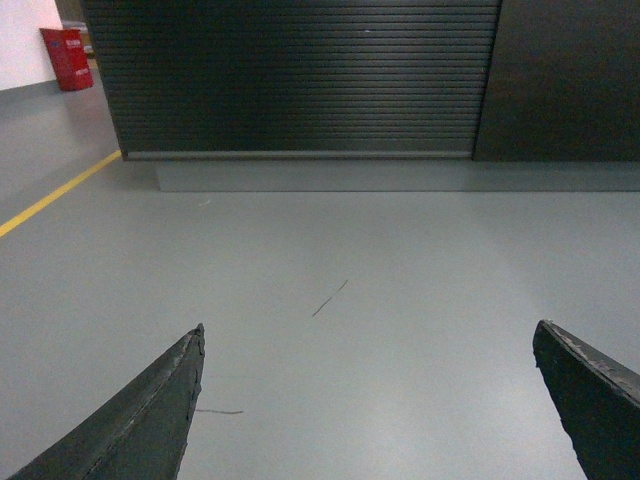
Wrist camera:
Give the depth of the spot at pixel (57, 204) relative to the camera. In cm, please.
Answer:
155.5 centimetres.
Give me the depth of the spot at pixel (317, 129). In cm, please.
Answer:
143.5 centimetres.
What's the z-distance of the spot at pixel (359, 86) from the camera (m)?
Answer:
1.364 metres.
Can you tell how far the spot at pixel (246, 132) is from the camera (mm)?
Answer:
1444 millimetres.
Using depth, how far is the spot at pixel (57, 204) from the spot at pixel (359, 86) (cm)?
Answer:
123.8 centimetres.
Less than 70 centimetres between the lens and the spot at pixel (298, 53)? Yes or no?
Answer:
No.
